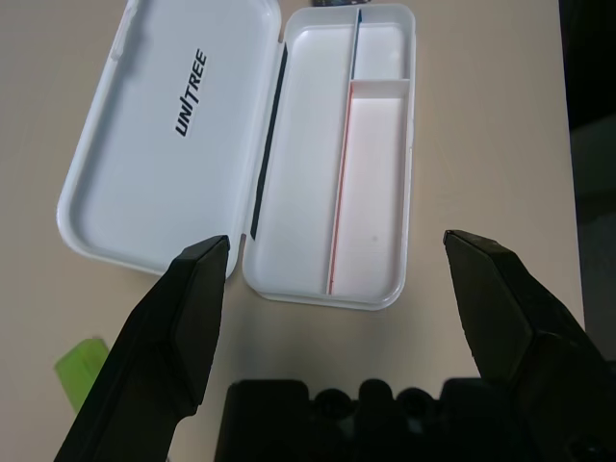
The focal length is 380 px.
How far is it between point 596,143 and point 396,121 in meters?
0.27

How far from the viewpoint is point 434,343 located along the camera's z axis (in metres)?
0.19

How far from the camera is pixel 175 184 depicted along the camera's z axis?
0.19m

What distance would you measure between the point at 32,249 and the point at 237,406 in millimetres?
233

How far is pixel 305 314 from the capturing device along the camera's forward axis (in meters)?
0.20

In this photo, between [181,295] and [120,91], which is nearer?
[181,295]

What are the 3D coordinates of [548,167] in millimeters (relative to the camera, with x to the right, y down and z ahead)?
(134, -36, 213)

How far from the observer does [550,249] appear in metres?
0.20

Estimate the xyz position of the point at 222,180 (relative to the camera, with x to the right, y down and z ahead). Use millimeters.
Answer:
(-48, -29, 209)

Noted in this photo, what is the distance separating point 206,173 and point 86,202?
0.206 feet

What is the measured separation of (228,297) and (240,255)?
0.02 m

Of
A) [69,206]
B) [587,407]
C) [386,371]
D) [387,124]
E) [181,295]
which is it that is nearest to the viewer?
[587,407]

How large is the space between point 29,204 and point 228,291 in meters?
0.15

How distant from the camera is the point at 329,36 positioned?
0.26 m

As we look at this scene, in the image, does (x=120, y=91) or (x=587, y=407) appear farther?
(x=120, y=91)

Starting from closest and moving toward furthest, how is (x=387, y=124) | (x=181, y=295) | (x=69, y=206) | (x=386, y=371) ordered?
(x=181, y=295)
(x=69, y=206)
(x=386, y=371)
(x=387, y=124)

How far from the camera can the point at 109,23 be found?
289 mm

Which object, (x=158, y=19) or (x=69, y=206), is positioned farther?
(x=158, y=19)

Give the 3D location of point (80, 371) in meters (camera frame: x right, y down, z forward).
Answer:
(-0.122, 0.074, 0.200)

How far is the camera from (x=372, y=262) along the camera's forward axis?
203mm

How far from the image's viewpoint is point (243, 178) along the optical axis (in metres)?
0.22

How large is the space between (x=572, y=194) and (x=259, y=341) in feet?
0.61

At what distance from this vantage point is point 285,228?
21.5 cm
